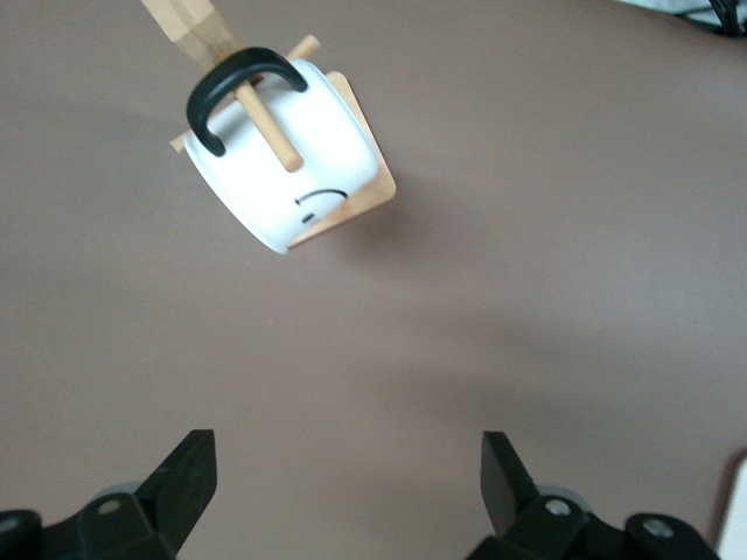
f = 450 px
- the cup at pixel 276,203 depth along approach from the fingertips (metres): 0.107
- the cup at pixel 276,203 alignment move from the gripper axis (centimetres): 4.8 to the left and 10.0 up
